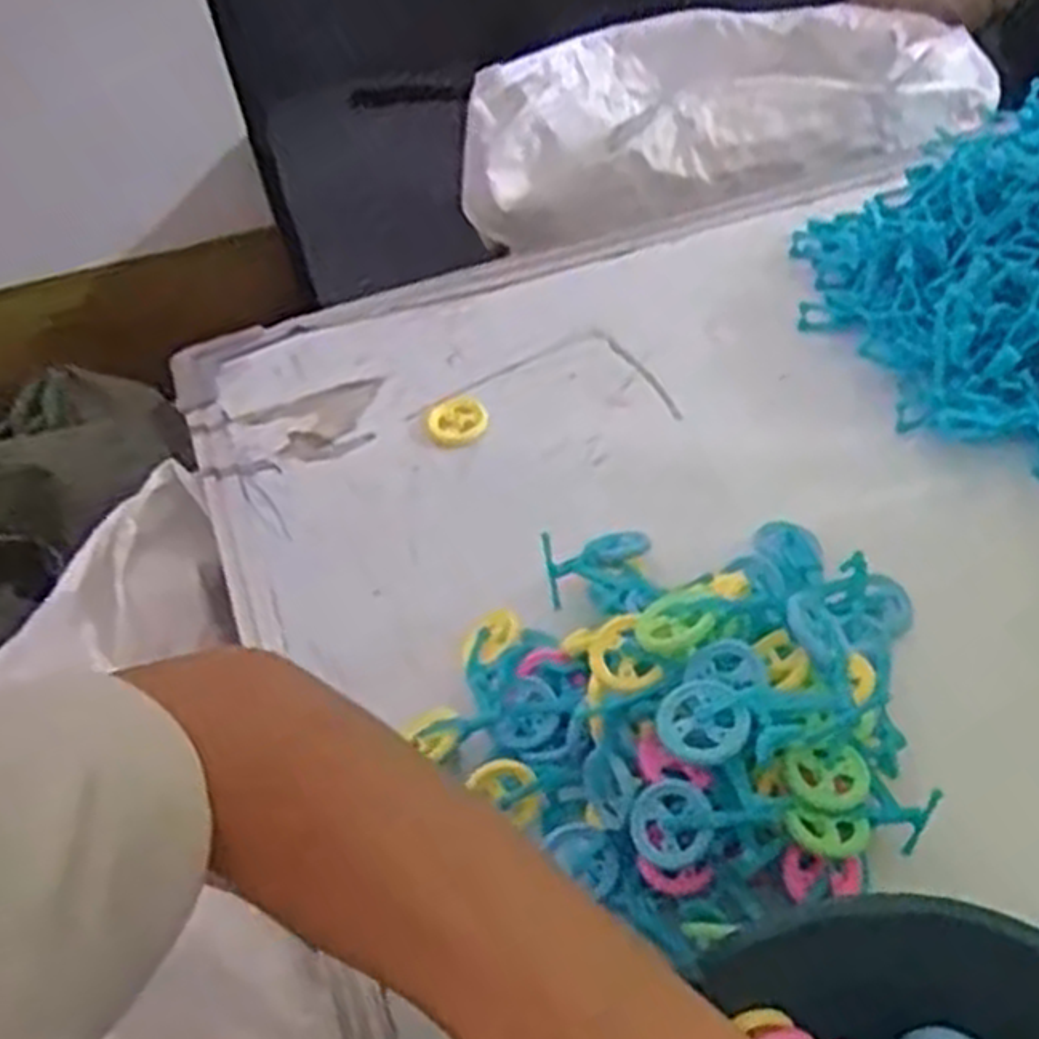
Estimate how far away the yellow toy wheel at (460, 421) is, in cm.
58.4
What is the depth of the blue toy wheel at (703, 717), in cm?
38.0
